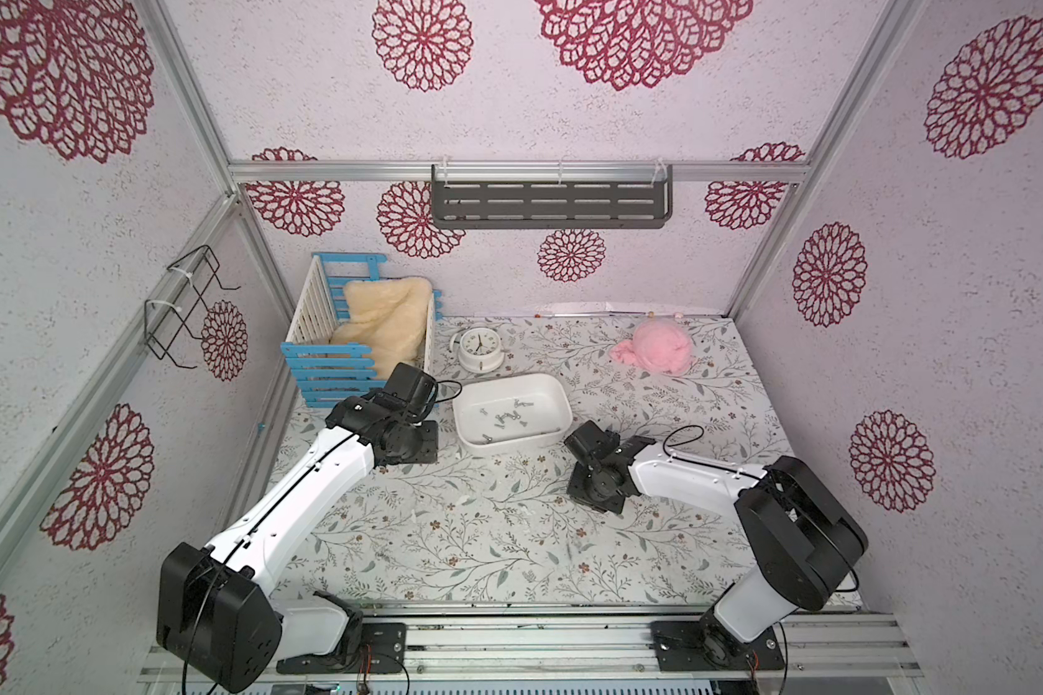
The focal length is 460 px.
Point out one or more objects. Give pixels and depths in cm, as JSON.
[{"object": "white plastic storage box", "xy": [492, 415], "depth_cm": 104.2}, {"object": "white round alarm clock", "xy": [477, 349], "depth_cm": 111.6}, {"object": "pink plush toy", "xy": [661, 345], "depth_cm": 107.3}, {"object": "cream fluffy cloth", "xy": [390, 316], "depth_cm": 111.1}, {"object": "blue white slatted crate", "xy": [321, 367], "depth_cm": 109.8}, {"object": "aluminium front rail frame", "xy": [560, 647], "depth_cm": 76.7}]
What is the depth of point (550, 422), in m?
1.037
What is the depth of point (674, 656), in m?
0.742
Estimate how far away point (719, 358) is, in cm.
116.0
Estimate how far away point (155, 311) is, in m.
0.735
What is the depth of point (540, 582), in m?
0.820
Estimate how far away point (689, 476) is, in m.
0.564
